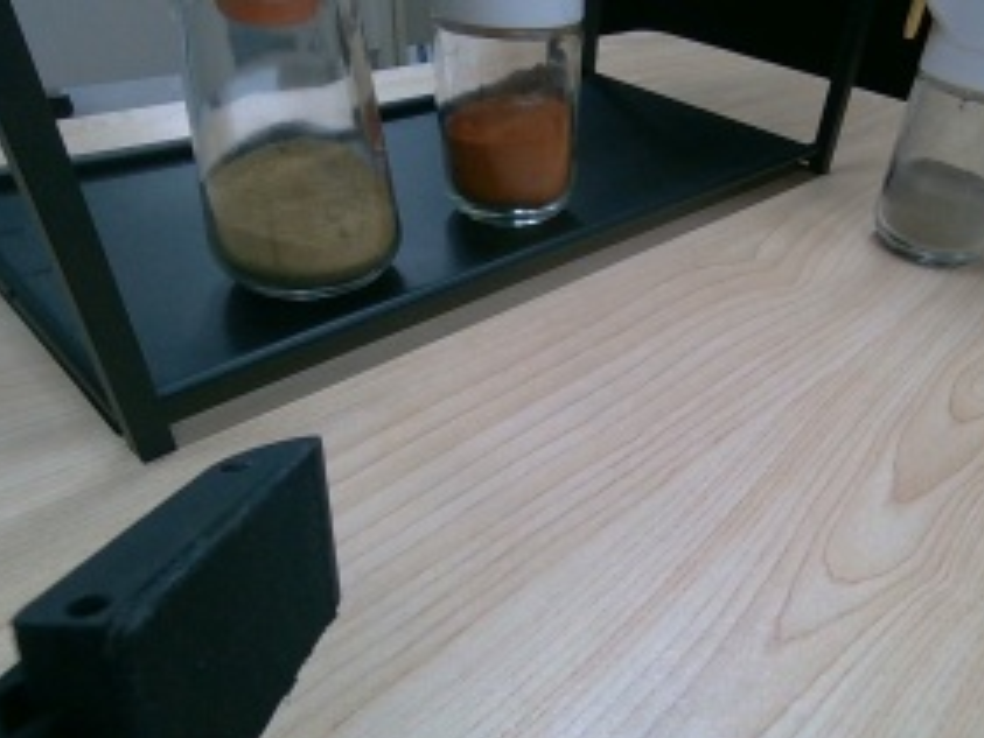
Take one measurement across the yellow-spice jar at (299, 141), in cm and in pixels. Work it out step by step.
Physical size: about 6.0 cm
Opposite edges: (198, 158), (381, 128)
Size in pixels = sqrt((381 - 198)^2 + (158 - 128)^2) = 185 px
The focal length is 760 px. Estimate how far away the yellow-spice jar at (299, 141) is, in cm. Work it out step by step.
Depth = focal length * physical size / size in pixels = 760 * 6.0 / 185 = 24.6 cm
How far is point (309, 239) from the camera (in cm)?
25.9
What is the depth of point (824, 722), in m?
0.176
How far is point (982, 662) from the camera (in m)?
0.194
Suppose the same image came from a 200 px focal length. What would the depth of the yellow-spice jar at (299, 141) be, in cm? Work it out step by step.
Depth = focal length * physical size / size in pixels = 200 * 6.0 / 185 = 6.5 cm
